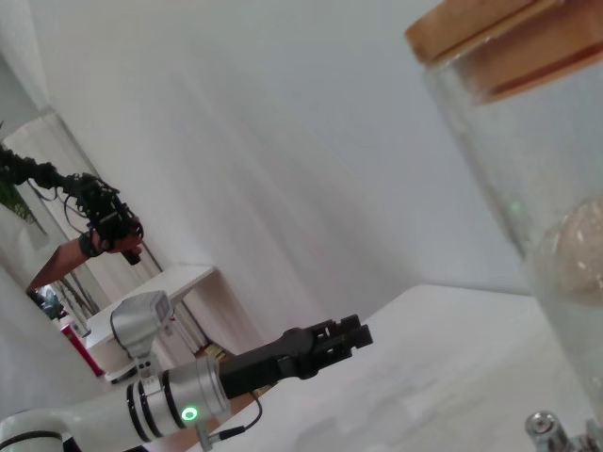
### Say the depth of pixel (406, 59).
It's 63.8 centimeters away.

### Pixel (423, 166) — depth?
I'd estimate 72.1 centimeters.

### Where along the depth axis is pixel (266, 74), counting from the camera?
Depth: 93.1 centimeters.

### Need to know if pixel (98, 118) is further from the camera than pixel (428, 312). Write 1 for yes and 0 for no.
1

